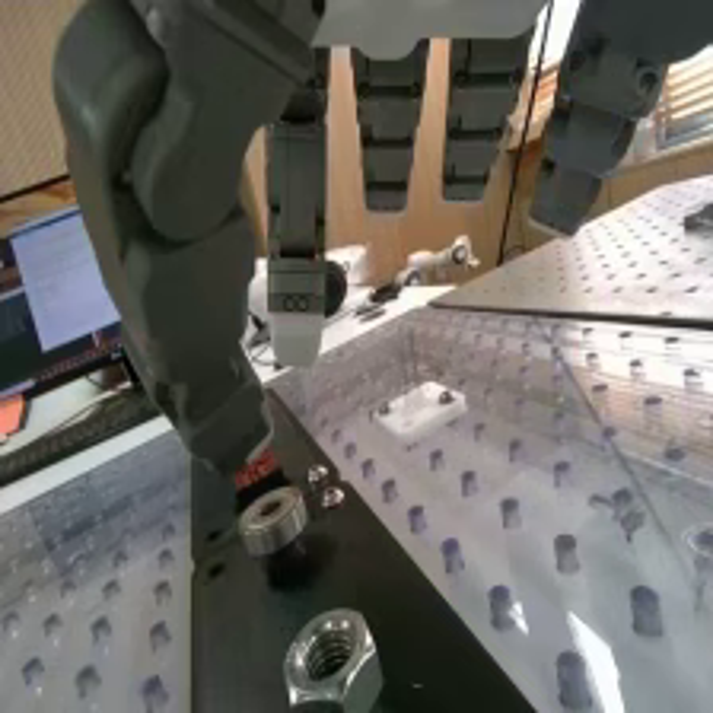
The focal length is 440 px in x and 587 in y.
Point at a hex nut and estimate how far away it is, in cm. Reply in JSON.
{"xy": [332, 663], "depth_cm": 9.2}
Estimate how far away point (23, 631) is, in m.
0.191
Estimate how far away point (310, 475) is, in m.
0.201
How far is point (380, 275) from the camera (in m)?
2.791
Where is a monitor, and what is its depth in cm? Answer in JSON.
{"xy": [58, 316], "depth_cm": 91.8}
